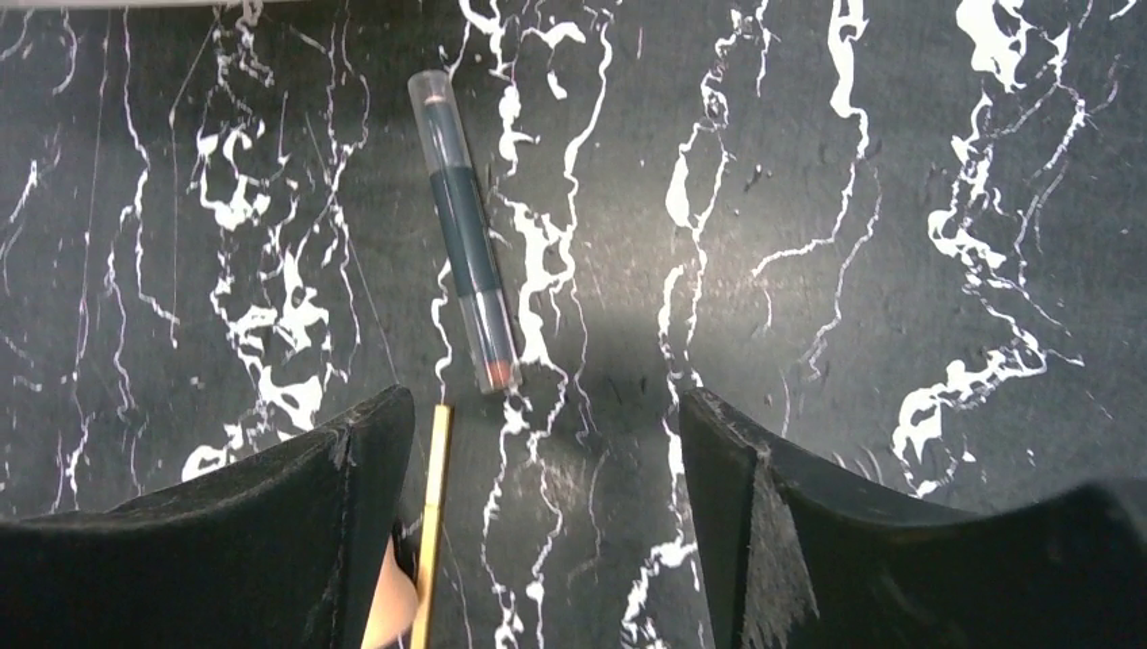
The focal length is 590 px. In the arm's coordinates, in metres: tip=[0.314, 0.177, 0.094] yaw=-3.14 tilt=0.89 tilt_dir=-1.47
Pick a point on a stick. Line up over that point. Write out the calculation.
Stick: at (440, 438)
Spot straight below the gripper: (576, 377)
Offset right in the picture ≈ -0.053 m
Offset up in the picture ≈ -0.024 m
Picture right, in the arm's axes = (cos(yaw), sin(yaw)) = (cos(-3.14), sin(-3.14)) = (-1.000, -0.002)
Picture up, in the arm's axes = (-sin(yaw), cos(yaw)) = (0.002, -1.000)
Move = offset right × picture right + offset up × picture up = -0.053 × (-1.000, -0.002) + (-0.024) × (0.002, -1.000) = (0.053, 0.024) m
Goal = tip + move = (0.314, 0.177) + (0.053, 0.024) = (0.367, 0.201) m
Distance to move = √(0.053² + 0.024²) = 0.058 m
Lined up to begin with (within 0.02 m)? 0.058 ≥ 0.02, so no
